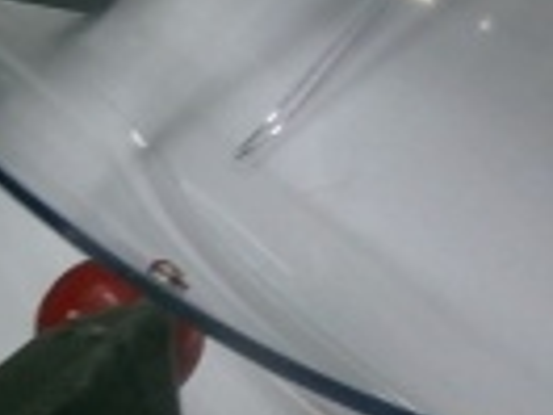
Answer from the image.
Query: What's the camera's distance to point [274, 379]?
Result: 0.136 meters.
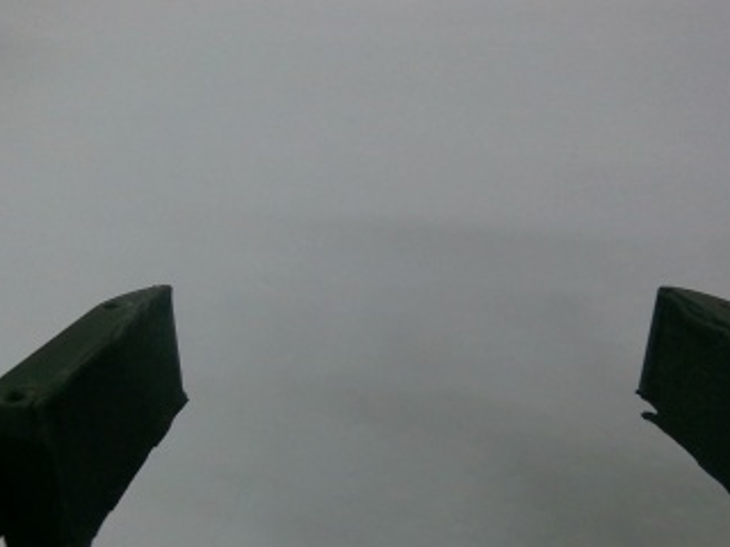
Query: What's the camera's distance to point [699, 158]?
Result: 0.174 meters.
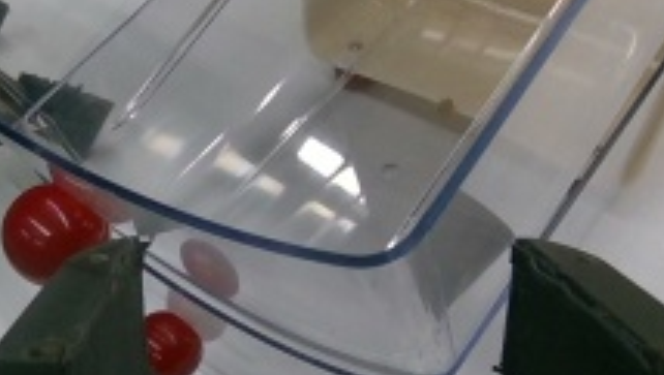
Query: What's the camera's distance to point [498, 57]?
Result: 0.273 meters.
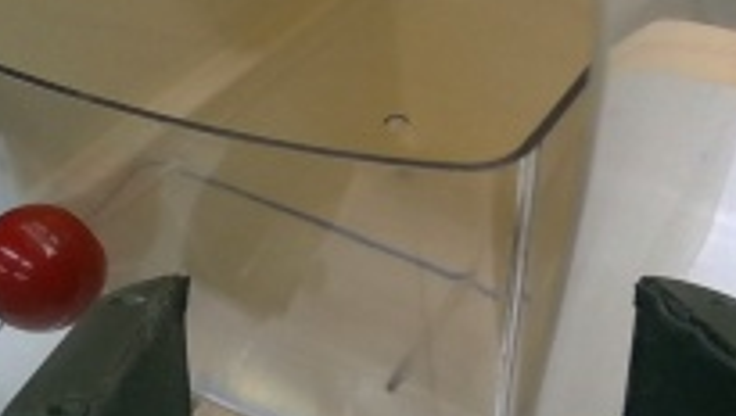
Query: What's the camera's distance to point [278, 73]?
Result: 0.234 meters.
